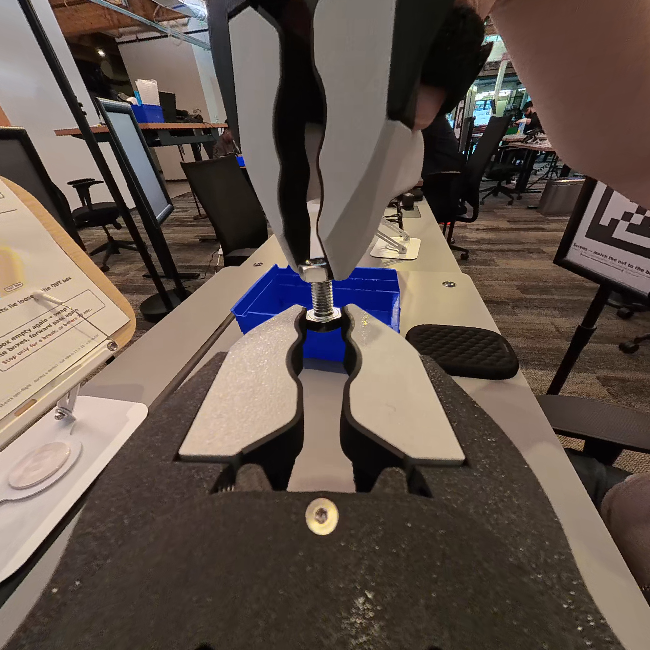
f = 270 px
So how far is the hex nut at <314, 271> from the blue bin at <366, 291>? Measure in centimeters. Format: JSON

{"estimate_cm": 51.7}

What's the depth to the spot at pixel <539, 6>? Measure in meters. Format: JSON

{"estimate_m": 0.149}

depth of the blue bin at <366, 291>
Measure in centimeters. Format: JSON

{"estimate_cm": 61.9}

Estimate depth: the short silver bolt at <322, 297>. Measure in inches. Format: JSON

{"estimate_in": 4.8}

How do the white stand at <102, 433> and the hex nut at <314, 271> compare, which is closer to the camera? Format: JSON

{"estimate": "hex nut"}

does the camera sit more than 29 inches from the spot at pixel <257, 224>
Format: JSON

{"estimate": true}

